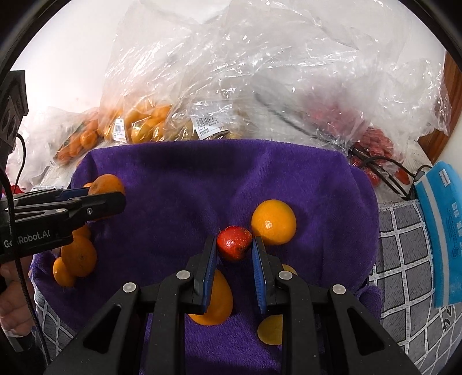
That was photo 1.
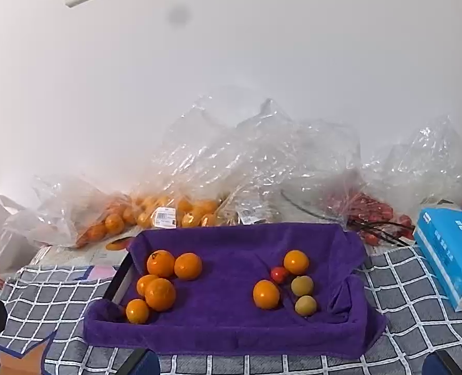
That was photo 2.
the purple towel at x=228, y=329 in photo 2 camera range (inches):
12.2
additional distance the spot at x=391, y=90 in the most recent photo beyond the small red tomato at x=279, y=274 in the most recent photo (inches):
5.2
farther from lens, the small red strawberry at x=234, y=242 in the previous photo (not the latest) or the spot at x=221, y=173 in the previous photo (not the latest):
spot at x=221, y=173 in the previous photo (not the latest)
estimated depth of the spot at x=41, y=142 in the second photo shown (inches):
25.7
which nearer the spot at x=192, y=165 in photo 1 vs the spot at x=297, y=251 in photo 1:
spot at x=297, y=251 in photo 1
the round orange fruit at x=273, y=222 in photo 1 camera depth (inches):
4.7
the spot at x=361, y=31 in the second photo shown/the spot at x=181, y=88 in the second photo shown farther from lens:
spot at x=181, y=88 in the second photo shown
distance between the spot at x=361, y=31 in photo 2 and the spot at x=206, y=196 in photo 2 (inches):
16.3
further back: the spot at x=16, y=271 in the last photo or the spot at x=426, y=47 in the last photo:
spot at x=16, y=271 in the last photo
